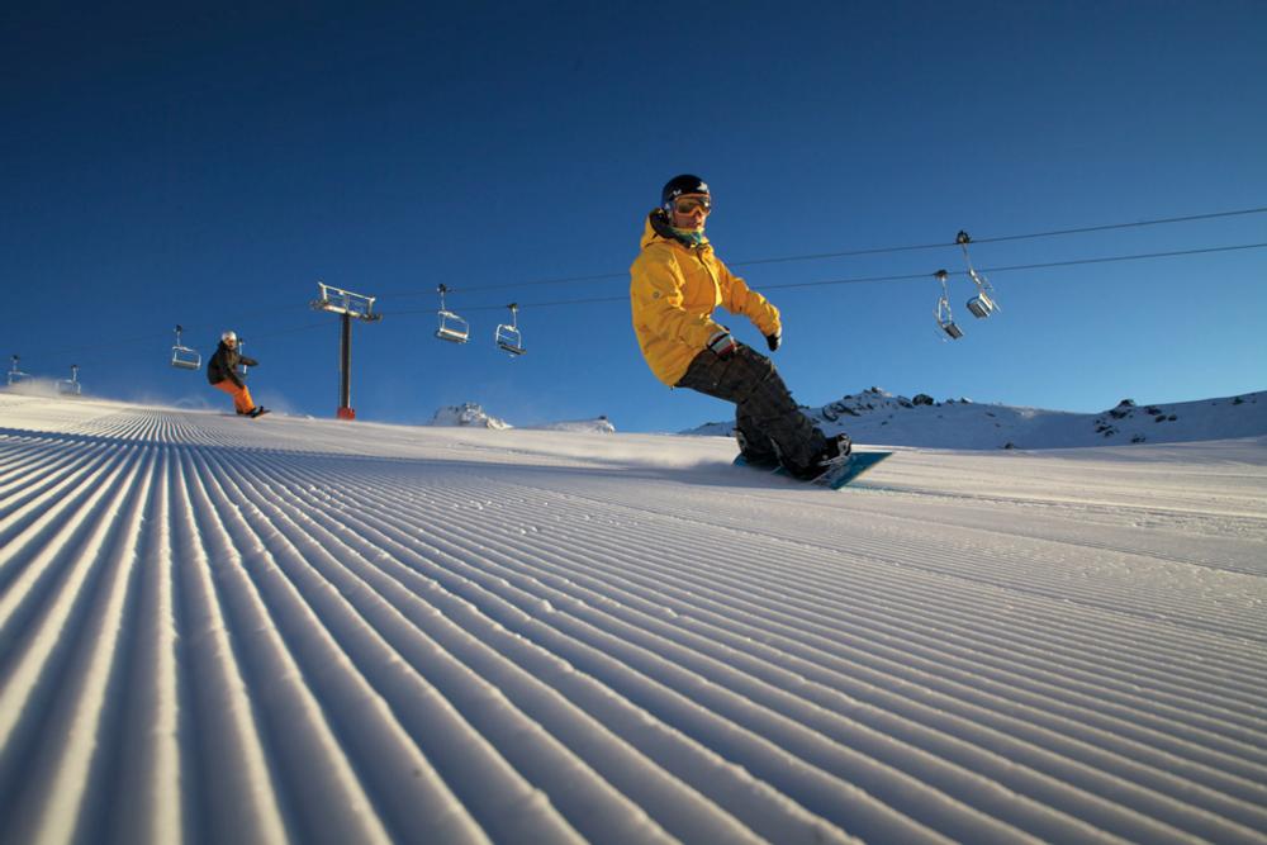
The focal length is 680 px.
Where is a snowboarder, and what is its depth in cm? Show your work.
Position in the image: (708, 343)
Edge pixels: (648, 217), (802, 478)
Size in the image = sqrt((802 - 648)**2 + (478 - 217)**2) = 303 px
Physical size ~ 144.9 cm
Distance from the camera = focal length * physical size / size in the image = 680 * 144.9 / 303 = 325.2 cm
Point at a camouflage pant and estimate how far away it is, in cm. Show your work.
Position in the image: (758, 406)
Edge pixels: (701, 352), (812, 460)
Size in the image = sqrt((812 - 701)**2 + (460 - 352)**2) = 155 px
Physical size ~ 73.6 cm
Distance from the camera = focal length * physical size / size in the image = 680 * 73.6 / 155 = 322.9 cm
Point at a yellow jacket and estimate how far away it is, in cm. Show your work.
Position in the image: (684, 300)
Edge pixels: (646, 218), (707, 345)
Size in the image = sqrt((707 - 646)**2 + (345 - 218)**2) = 141 px
Physical size ~ 66.5 cm
Distance from the camera = focal length * physical size / size in the image = 680 * 66.5 / 141 = 320.7 cm
